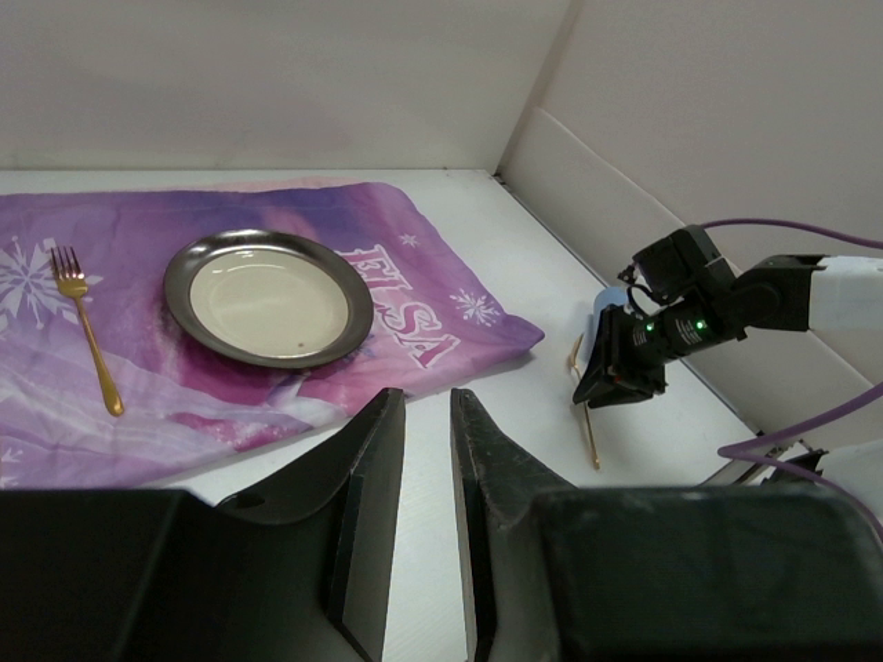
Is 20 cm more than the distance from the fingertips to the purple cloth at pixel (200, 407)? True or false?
false
